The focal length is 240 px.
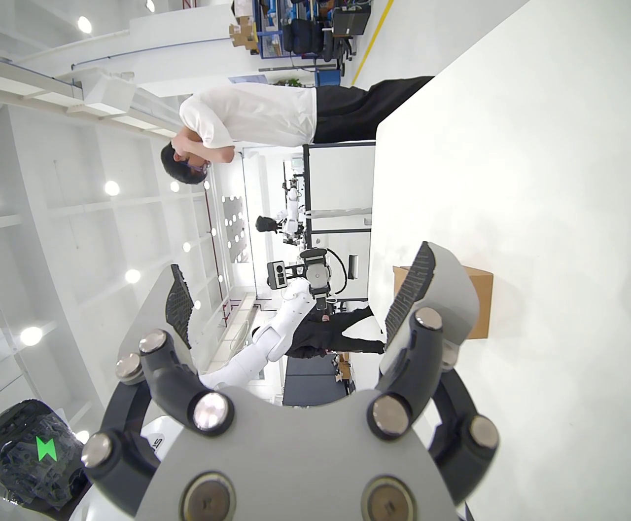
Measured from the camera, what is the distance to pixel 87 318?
5670mm

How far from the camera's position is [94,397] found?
573.3 centimetres

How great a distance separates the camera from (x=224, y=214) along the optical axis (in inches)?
297.40

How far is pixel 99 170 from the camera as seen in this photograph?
5971 mm

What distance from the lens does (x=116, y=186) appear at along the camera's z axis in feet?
20.623

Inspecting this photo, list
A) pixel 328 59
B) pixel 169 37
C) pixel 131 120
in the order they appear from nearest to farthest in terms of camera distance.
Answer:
pixel 328 59 → pixel 169 37 → pixel 131 120

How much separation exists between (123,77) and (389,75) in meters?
6.055

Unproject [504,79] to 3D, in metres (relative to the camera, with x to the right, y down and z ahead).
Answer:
(0.212, -0.187, 0.225)

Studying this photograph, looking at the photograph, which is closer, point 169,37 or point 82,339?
point 169,37

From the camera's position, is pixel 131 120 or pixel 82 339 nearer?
pixel 82 339

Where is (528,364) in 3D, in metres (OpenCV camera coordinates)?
(0.222, 0.107, 0.215)

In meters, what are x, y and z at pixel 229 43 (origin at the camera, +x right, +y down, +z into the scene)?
(-1.639, -4.708, 4.959)

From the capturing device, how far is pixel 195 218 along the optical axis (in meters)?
7.717

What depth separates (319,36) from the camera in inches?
133.67

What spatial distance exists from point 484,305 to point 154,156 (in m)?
8.956

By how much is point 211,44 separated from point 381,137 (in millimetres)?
6467

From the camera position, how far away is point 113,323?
6255mm

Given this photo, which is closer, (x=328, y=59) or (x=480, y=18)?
(x=480, y=18)

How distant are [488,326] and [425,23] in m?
2.187

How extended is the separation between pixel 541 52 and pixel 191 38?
6.749 metres

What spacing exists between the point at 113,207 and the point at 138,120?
2.521 m

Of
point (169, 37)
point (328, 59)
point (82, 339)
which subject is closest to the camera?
point (328, 59)

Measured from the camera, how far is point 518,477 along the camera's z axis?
0.213 metres
